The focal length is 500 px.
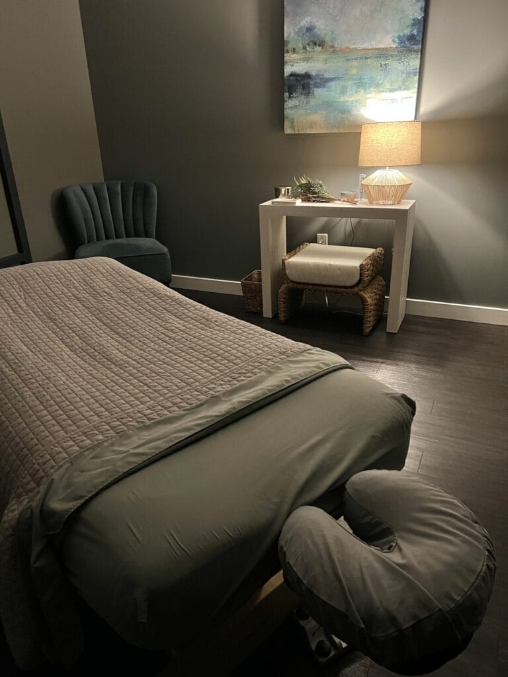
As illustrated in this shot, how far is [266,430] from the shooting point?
1249 millimetres

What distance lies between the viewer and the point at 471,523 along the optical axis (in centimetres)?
103

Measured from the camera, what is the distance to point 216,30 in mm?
3254

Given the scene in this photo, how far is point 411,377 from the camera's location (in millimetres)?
2574

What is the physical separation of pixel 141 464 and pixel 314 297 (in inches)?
105

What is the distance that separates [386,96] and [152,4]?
1739mm

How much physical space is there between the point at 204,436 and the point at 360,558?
0.46m

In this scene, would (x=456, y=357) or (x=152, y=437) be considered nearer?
(x=152, y=437)

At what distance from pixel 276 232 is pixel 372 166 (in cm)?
72

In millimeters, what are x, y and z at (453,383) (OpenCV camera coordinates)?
(997, 227, 2500)

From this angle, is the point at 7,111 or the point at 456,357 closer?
the point at 456,357

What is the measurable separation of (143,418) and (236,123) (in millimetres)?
2749

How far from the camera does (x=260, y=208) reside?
3182 millimetres

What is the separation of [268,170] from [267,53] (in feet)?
2.32

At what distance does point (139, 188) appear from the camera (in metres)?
3.80

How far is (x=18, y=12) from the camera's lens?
3.22 meters

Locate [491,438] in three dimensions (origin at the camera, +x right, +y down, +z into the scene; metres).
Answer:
(0.98, 0.41, 2.08)

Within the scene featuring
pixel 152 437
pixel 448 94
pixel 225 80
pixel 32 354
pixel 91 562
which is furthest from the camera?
pixel 225 80

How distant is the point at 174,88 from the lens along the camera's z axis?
3.53 meters

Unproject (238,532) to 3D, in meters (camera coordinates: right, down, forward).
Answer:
(-0.03, 0.39, 1.02)

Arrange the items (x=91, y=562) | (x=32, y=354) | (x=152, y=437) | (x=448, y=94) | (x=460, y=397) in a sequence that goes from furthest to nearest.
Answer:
(x=448, y=94) > (x=460, y=397) > (x=32, y=354) > (x=152, y=437) > (x=91, y=562)

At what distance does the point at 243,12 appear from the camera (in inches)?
124
